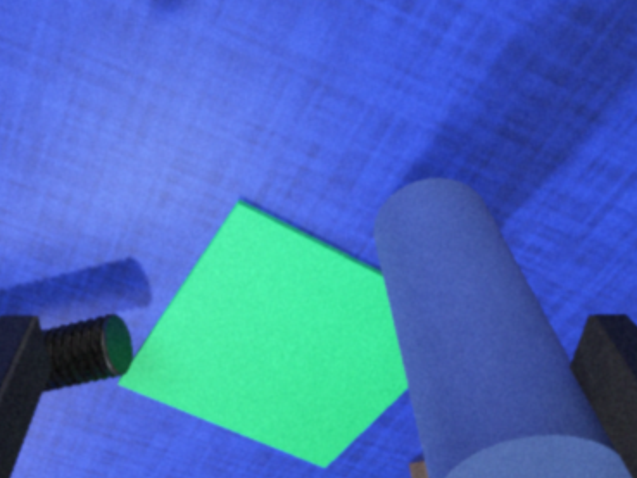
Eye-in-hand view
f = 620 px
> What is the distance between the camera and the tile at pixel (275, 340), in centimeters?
21.5 centimeters
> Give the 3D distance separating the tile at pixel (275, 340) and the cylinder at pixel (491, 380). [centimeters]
10.4 centimeters
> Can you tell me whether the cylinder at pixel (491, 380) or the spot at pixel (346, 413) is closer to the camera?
the cylinder at pixel (491, 380)
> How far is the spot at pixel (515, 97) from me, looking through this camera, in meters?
0.172 meters
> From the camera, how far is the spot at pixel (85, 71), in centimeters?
16.0 centimeters
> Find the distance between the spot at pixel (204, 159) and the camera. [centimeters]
17.7 centimeters
